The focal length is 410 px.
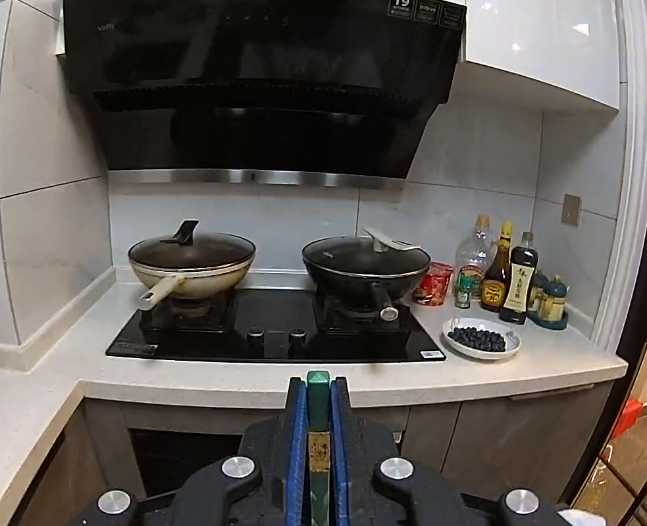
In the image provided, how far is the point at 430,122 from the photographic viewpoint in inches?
47.81

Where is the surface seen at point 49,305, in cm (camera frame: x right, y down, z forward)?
(-63.7, 9.1, 78.5)

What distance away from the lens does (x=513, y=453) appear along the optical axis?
88.1 centimetres

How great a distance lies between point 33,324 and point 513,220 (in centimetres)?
148.2

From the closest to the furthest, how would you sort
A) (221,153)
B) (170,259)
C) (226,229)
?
(170,259) < (221,153) < (226,229)

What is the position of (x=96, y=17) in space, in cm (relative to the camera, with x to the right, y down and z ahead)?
(-48.8, -54.3, 66.2)

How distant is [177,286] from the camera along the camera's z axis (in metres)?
0.805

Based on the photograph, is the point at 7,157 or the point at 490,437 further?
the point at 490,437

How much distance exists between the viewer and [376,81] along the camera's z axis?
0.830m

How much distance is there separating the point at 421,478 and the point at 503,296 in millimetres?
1192

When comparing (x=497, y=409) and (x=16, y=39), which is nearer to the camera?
(x=16, y=39)

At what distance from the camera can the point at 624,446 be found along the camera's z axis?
159.8cm

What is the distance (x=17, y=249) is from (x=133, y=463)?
526 mm

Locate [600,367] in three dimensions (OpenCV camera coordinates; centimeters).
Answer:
(71.8, 25.8, 84.4)

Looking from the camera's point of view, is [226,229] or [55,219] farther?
[226,229]

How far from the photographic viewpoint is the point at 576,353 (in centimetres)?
92.0

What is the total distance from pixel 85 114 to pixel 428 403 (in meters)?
1.105

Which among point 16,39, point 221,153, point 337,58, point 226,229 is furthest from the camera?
point 226,229

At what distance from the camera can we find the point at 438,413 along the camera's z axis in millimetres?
804

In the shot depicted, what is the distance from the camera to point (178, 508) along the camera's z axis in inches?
2.36

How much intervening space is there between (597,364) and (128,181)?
4.642 feet

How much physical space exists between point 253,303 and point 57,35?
34.64 inches

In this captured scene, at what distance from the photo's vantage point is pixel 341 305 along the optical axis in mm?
1045
